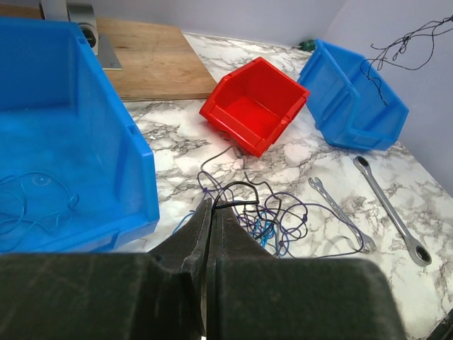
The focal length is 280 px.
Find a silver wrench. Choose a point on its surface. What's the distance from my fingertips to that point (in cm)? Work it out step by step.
Where the fingertips would meet: at (216, 208), depth ≈ 14.9 cm
Silver wrench: at (420, 256), depth ≈ 45.7 cm
Forward = object depth - fingertip depth = 45.7 - 14.9 = 30.8 cm
Right of the fingertips ≈ 32.7 cm
Down from the fingertips ≈ 12.0 cm
Distance = √(forward² + right² + down²) = √(30.8² + 32.7² + 12.0²) = 46.5 cm
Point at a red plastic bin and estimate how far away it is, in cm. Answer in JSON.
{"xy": [255, 100], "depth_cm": 55.9}
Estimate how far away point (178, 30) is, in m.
0.598
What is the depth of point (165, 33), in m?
0.570
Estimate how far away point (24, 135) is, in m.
0.321
